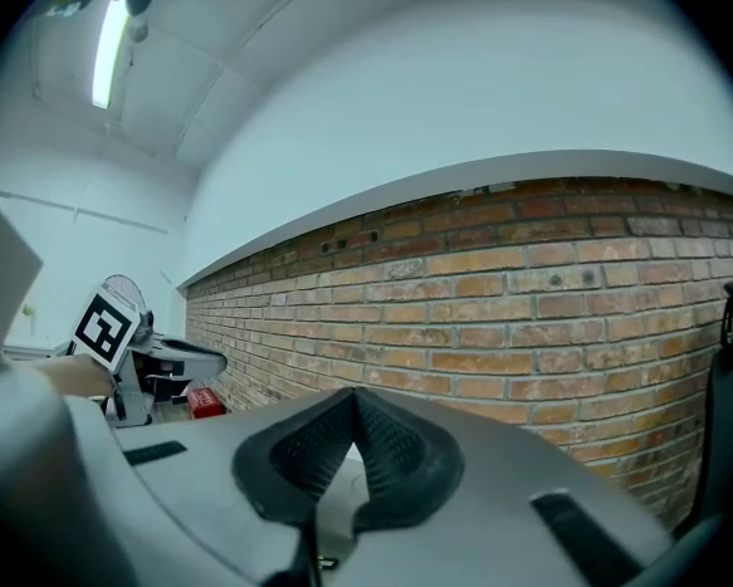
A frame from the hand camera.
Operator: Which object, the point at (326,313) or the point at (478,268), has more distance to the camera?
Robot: The point at (326,313)
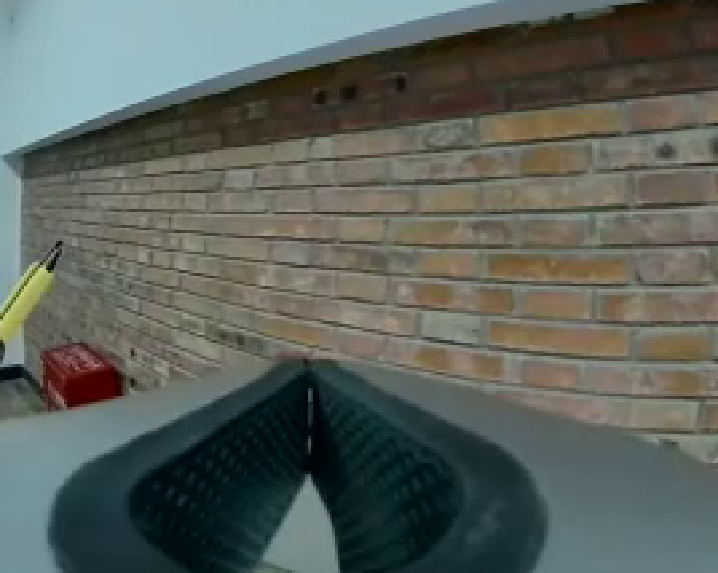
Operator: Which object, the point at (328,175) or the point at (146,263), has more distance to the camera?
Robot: The point at (146,263)
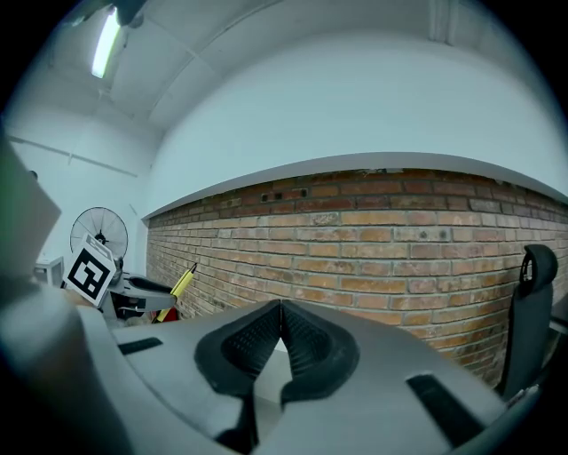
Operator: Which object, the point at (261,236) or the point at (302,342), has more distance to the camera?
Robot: The point at (261,236)
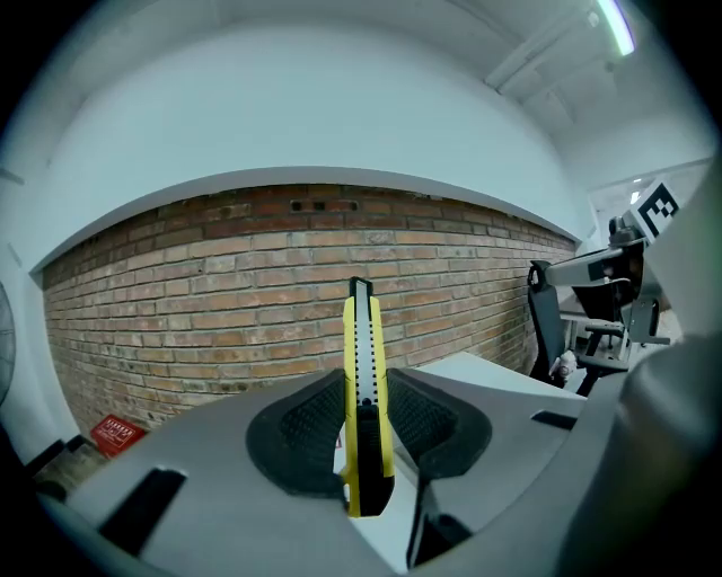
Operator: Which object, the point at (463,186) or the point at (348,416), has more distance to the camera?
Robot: The point at (463,186)
